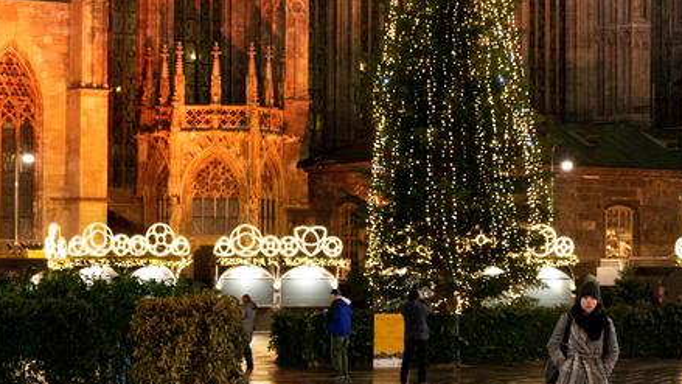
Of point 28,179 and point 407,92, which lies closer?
point 407,92

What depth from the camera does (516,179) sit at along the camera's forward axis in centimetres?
3733

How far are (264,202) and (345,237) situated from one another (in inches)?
125

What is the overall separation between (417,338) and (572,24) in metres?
36.4

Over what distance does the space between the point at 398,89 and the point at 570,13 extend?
2895cm

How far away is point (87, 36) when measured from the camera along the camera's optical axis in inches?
2030

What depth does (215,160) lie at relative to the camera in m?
54.3

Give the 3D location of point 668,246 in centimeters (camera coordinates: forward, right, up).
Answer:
(6000, 1010, -168)

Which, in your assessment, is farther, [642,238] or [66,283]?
[642,238]

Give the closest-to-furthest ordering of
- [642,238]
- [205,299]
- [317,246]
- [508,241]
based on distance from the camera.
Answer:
[205,299] → [508,241] → [317,246] → [642,238]

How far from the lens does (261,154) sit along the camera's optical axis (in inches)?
2146

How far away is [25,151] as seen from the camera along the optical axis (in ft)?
173

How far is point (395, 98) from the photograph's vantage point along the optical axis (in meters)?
37.0

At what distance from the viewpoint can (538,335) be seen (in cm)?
3707

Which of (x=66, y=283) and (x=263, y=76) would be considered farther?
(x=263, y=76)

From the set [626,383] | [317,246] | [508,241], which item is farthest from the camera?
[317,246]

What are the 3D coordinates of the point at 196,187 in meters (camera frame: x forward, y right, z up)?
(54.42, -4.01, 0.13)

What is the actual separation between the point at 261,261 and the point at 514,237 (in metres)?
14.0

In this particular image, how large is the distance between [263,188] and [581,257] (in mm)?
10078

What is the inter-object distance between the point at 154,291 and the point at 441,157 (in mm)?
17071

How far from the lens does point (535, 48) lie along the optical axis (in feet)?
212

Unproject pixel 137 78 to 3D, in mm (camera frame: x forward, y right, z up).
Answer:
(55780, -5782, 3223)

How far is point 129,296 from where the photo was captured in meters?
19.8
